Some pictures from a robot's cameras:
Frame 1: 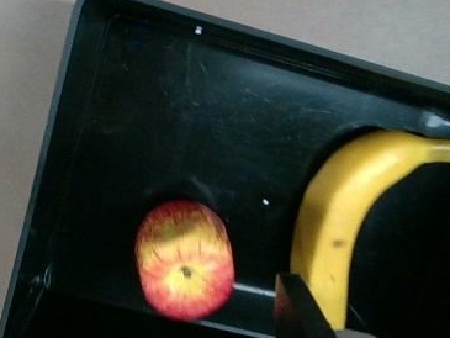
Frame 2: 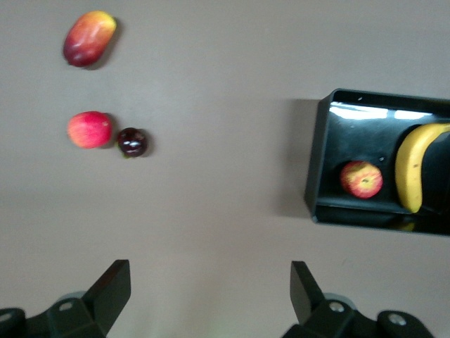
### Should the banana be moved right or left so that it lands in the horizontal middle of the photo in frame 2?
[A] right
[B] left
[B]

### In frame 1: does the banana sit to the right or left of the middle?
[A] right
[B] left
[A]

